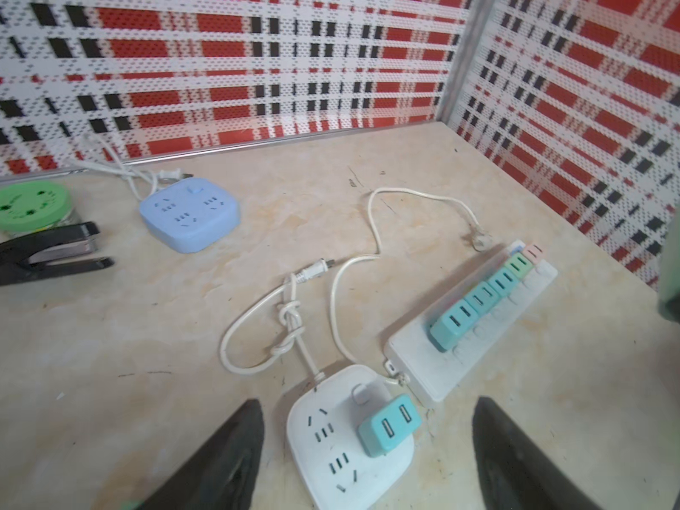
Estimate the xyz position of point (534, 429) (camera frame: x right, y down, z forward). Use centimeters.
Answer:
(21.5, 18.1, 29.9)

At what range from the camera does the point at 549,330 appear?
380 mm

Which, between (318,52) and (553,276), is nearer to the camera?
(553,276)

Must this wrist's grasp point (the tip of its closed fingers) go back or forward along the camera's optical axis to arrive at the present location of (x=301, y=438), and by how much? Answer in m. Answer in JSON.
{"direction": "forward", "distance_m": 0.157}

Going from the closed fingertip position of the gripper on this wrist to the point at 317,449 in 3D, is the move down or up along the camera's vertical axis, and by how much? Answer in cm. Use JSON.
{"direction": "down", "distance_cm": 10.3}

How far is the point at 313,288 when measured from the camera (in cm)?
38.2

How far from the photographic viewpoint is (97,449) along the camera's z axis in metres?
0.26

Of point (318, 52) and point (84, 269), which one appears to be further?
point (318, 52)

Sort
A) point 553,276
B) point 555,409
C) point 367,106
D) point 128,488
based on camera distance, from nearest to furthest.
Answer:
1. point 128,488
2. point 555,409
3. point 553,276
4. point 367,106

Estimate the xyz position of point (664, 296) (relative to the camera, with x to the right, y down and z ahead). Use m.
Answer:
(0.150, 0.018, 0.117)

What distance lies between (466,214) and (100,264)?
54.0cm

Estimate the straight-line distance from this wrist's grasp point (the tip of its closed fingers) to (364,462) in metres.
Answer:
0.19

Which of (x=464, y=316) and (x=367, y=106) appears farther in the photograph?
(x=367, y=106)

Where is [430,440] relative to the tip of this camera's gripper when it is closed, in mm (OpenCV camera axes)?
(84, 126, 190)

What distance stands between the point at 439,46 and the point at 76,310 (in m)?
0.80

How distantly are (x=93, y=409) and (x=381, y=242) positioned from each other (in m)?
0.36

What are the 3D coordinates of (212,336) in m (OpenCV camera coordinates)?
(-0.137, 0.083, 0.330)

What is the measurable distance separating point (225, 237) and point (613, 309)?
60.6 cm

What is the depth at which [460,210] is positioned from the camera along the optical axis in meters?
0.52

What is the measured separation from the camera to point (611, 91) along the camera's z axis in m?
0.48

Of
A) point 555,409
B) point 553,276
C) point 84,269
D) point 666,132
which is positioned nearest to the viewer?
point 555,409

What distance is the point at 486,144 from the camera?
0.73 meters

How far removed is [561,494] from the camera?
0.06 metres

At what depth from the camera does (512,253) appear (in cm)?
41.9

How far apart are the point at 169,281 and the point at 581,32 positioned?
2.607ft

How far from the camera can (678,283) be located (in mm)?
110

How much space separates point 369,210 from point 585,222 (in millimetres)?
504
